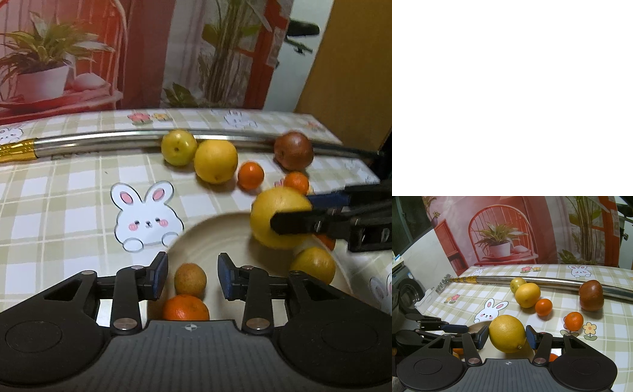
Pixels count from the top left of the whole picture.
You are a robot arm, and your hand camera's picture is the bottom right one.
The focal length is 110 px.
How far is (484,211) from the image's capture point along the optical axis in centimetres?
47.5

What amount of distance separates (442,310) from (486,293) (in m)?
0.19

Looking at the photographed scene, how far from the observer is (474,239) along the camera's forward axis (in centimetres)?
63.2

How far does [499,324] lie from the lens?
13.2cm

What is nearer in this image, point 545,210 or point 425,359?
point 425,359

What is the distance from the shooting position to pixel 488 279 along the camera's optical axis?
39.4 centimetres

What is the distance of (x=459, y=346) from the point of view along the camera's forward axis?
0.09 metres

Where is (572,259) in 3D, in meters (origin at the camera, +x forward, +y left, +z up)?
(0.506, -0.349, 0.227)

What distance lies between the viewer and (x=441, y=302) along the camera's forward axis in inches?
16.83

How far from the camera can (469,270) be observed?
0.62 meters

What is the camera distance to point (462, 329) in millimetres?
217

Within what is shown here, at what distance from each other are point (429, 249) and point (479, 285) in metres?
1.17

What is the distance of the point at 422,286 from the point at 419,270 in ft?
0.77

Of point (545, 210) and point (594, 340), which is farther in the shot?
point (545, 210)

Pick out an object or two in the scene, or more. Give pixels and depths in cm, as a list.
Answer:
- big yellow lemon-like fruit [507,333]: 12.3 cm

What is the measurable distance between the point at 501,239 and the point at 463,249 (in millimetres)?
314

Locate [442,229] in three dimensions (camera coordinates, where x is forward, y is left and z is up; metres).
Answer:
(0.617, 0.489, 0.544)

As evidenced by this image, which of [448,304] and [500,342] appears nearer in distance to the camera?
[500,342]
